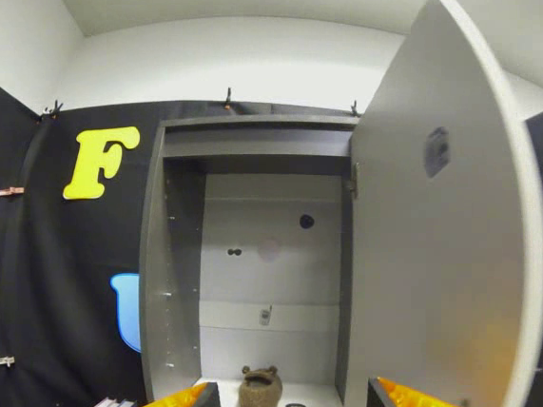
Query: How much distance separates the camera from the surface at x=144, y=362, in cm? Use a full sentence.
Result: The distance from the camera to the surface at x=144, y=362 is 39.8 centimeters.
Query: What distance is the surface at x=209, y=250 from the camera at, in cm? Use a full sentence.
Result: Looking through the camera, the surface at x=209, y=250 is about 74.0 centimeters away.
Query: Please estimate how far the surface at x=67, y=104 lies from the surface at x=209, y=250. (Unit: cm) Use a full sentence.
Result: The direct distance between the surface at x=67, y=104 and the surface at x=209, y=250 works out to 107.8 centimeters.
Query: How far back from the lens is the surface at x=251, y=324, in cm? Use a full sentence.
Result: Measured from the camera, the surface at x=251, y=324 is 68.7 centimeters away.
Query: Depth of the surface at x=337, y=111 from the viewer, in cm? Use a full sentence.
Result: The distance from the camera to the surface at x=337, y=111 is 117.3 centimeters.
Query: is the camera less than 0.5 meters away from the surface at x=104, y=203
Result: No
